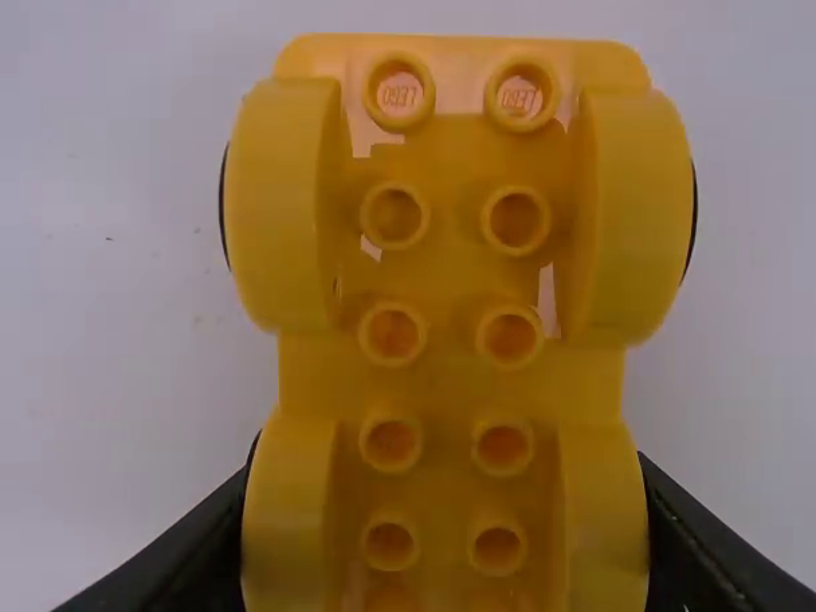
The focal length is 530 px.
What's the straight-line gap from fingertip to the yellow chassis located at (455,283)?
4.2 centimeters
